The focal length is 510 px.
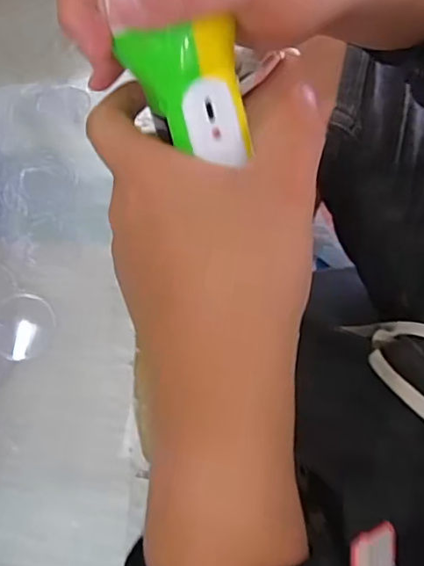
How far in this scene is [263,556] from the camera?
0.172 meters

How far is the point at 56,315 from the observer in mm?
334

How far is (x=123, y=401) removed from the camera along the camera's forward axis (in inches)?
12.57

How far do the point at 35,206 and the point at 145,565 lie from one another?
25.0 centimetres

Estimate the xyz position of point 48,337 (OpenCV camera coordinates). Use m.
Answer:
(-0.107, 0.033, 0.326)

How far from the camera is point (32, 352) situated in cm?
32.0

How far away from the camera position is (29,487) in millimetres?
296

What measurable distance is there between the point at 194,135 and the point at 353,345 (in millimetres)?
351

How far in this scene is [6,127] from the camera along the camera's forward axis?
385 millimetres

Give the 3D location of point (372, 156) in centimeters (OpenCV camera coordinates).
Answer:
(13.2, -11.3, 46.3)

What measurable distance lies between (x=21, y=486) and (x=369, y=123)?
15.18 inches

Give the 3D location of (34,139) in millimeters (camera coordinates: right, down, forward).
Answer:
(-144, -117, 383)

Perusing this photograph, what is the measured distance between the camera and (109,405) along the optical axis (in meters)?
0.317

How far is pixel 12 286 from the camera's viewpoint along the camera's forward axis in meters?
0.334

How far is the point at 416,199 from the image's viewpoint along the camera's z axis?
45.9 centimetres

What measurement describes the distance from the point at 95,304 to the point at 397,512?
0.251m
